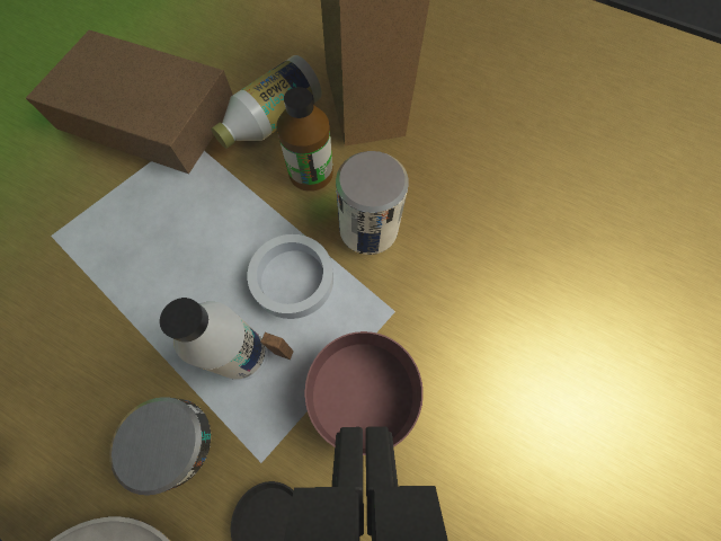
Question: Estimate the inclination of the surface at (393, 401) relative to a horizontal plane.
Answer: 0°.

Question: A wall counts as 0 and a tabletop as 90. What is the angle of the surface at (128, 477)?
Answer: 89°.

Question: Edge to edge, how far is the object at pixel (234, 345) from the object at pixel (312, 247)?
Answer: 27 millimetres.

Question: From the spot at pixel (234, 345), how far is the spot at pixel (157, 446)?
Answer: 142 millimetres.

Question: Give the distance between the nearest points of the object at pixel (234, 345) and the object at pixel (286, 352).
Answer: 8 millimetres.

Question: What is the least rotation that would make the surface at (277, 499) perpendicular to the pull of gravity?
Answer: 0°.

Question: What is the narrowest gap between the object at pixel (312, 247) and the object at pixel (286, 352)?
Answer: 32 millimetres.

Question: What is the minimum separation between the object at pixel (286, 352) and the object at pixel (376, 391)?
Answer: 33 millimetres.

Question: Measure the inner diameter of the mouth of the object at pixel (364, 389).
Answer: 108 millimetres.

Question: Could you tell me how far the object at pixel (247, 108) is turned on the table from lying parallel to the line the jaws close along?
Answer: 44°.

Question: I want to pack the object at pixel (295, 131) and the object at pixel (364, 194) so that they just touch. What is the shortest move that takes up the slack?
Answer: 49 millimetres.

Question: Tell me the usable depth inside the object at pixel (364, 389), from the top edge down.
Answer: 53 millimetres.

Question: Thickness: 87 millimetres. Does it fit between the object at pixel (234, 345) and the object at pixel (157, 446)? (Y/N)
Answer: N.

